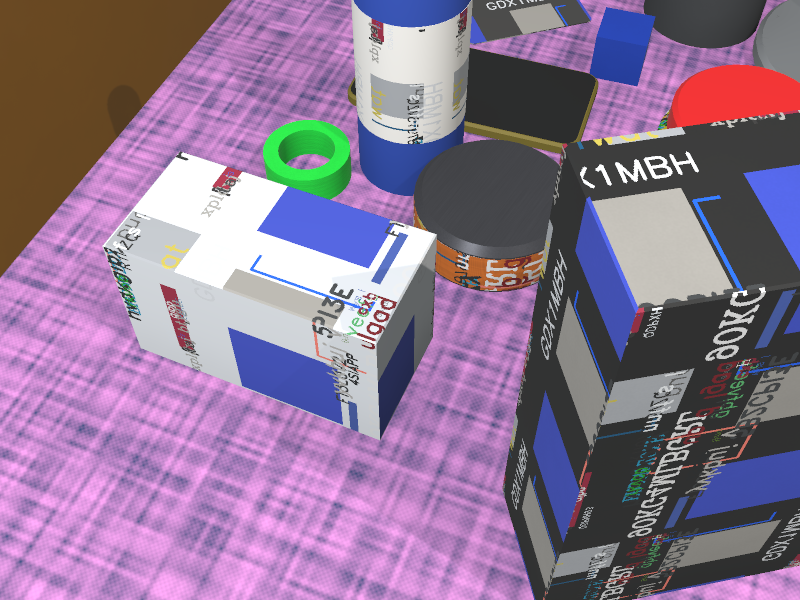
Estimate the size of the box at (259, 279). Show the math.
Actual span ~ 15.6 cm
Opposite edges: (119, 225), (428, 345)
Apparent span = sqrt((428 - 119)**2 + (345 - 225)**2) = 331 px
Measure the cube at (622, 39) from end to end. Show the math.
Actual span ~ 4.3 cm
Opposite edges: (612, 80), (629, 11)
Apparent span = sqrt((629 - 612)**2 + (80 - 11)**2) = 71 px
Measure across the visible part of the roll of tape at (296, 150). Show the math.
Actual span ~ 5.1 cm
Opposite edges: (266, 141), (350, 168)
Apparent span = sqrt((350 - 266)**2 + (168 - 141)**2) = 88 px
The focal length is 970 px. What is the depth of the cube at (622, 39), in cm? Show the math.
Distance from the camera = focal length * actual span / apparent span = 970 * 4.3 / 71 = 58.7 cm
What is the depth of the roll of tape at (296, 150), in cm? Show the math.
Distance from the camera = focal length * actual span / apparent span = 970 * 5.1 / 88 = 56.2 cm
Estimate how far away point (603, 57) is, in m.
0.598
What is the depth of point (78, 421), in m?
0.462
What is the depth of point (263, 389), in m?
0.465
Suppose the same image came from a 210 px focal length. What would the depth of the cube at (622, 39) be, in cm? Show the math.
Distance from the camera = focal length * actual span / apparent span = 210 * 4.3 / 71 = 12.7 cm
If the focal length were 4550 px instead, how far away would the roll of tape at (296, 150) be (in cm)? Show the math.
Distance from the camera = focal length * actual span / apparent span = 4550 * 5.1 / 88 = 263.7 cm
